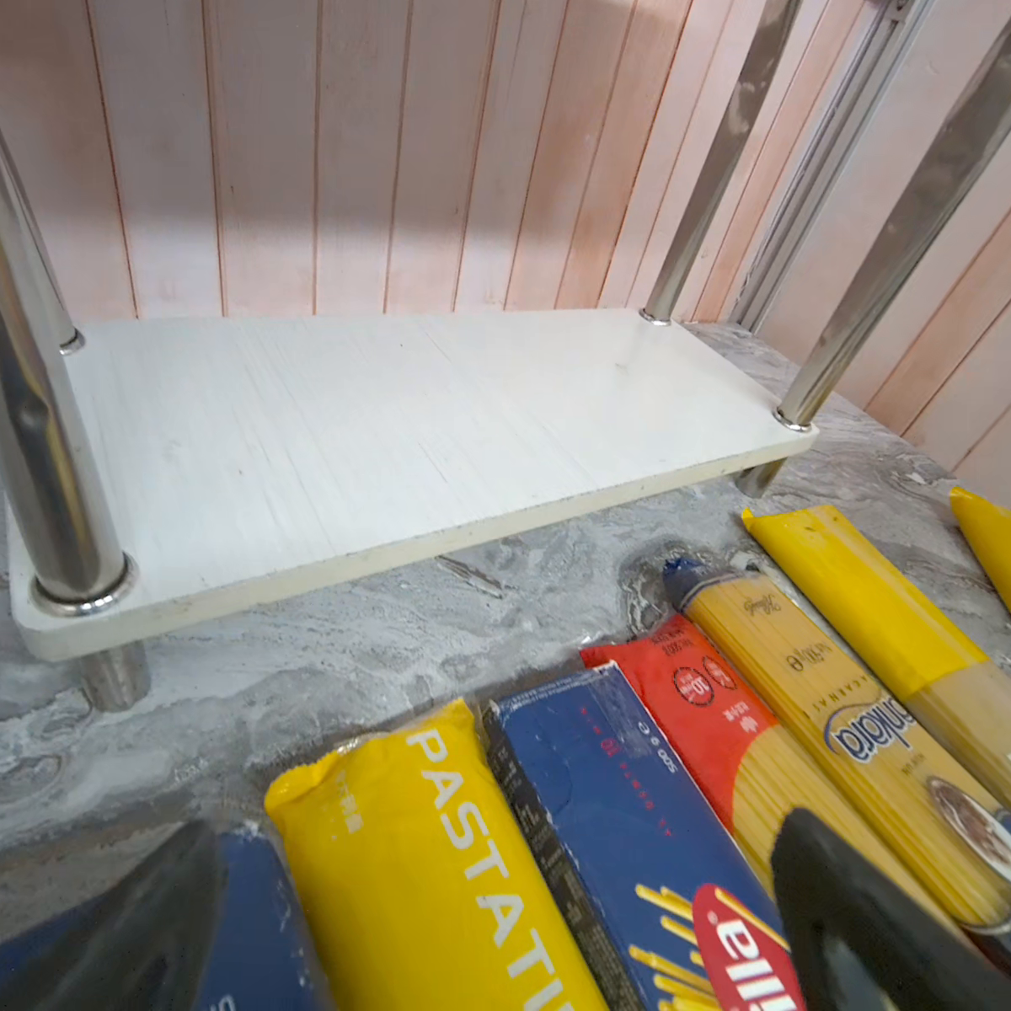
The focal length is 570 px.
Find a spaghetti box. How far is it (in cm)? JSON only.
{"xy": [666, 907], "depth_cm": 19.5}
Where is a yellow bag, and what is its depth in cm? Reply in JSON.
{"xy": [436, 921], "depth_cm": 18.4}
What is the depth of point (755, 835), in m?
0.236
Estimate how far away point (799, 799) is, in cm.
25.0
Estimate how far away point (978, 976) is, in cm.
6.2
